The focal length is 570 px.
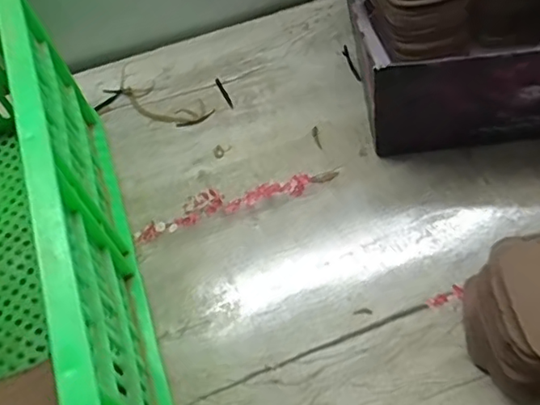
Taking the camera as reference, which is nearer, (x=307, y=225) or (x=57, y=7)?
(x=307, y=225)

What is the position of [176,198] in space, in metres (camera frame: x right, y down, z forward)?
(-0.088, -0.004, 0.555)

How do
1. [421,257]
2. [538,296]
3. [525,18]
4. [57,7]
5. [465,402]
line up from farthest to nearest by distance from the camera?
[57,7], [525,18], [421,257], [465,402], [538,296]

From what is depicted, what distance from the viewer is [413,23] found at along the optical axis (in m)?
0.544

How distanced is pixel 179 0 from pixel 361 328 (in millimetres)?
534

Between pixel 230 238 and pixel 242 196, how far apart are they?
0.045m

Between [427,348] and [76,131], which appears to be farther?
[76,131]

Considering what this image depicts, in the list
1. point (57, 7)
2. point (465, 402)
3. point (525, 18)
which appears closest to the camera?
point (465, 402)

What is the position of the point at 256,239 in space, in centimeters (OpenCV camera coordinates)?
(-1.1, 3.3, 51.5)

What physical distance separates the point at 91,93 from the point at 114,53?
0.760 ft

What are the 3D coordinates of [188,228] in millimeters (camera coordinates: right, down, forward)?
(-74, 24, 535)

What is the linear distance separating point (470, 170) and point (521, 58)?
125 mm

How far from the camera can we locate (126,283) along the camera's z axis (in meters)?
0.494

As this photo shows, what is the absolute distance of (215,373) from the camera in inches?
18.02

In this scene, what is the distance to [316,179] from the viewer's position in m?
0.543

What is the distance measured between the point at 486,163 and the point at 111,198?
0.350 metres

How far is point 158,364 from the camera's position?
1.512 feet

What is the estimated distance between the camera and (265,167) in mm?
558

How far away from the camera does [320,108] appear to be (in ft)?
1.895

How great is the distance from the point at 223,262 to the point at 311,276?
0.080 metres

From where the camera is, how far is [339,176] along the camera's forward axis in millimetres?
539

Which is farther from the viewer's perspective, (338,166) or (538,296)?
(338,166)

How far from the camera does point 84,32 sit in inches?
33.01
